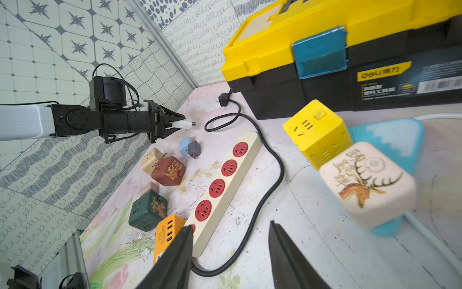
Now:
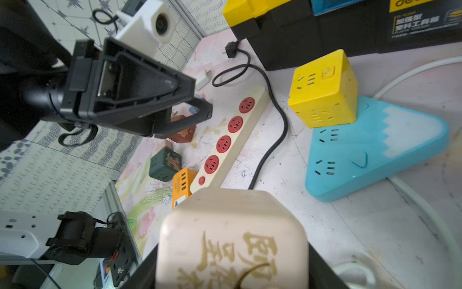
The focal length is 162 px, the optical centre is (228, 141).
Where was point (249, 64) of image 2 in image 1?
[239, 113]
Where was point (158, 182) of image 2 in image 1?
[137, 231]
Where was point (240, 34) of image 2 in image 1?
[236, 88]
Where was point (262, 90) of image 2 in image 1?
[255, 136]
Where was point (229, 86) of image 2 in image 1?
[220, 131]
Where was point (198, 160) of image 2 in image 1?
[187, 206]
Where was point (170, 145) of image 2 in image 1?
[155, 188]
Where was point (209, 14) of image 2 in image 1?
[203, 70]
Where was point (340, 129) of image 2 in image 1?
hidden
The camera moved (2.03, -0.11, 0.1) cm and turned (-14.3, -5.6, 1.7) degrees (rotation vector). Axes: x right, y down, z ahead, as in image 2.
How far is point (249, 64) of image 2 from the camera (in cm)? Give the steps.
Same point in image 1: (239, 113)
Lens distortion: small, but non-square pixels can throw off triangulation
Depth ≈ 42.1 cm
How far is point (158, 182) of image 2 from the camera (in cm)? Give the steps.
Same point in image 1: (137, 231)
Lens distortion: small, but non-square pixels can throw off triangulation
Depth ≈ 46.3 cm
